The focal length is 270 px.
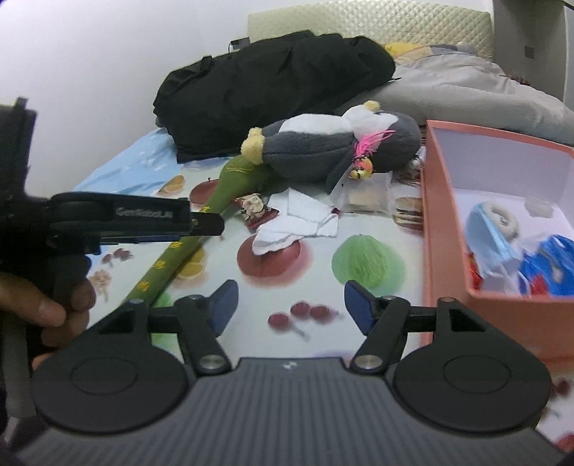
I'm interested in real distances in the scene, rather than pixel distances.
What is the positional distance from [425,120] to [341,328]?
0.568m

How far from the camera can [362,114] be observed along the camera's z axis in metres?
0.428

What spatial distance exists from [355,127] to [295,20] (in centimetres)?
170.6

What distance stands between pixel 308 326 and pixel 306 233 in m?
0.145

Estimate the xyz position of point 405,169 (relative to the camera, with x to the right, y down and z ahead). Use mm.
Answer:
(214, -100, 463)

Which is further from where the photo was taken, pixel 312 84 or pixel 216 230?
pixel 312 84

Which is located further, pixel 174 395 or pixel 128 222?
pixel 128 222

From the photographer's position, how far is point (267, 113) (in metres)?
0.569

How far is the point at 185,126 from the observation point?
62.0 centimetres

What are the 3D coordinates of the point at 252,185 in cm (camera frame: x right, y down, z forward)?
(-6.6, -6.2, 44.2)

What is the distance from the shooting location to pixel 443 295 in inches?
6.90

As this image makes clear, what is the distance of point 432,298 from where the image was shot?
211 mm

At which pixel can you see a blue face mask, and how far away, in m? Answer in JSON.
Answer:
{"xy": [490, 238], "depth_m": 0.238}

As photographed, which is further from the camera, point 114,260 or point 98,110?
point 98,110

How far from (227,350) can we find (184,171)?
470 millimetres

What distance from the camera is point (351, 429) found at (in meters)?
0.036

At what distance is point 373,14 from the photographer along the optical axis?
135.1cm

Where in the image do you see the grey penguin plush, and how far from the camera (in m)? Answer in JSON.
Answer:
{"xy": [323, 147], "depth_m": 0.400}

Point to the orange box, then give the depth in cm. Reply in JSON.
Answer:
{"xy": [445, 229], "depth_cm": 20.6}

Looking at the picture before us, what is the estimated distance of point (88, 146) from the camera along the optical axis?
1.048 metres
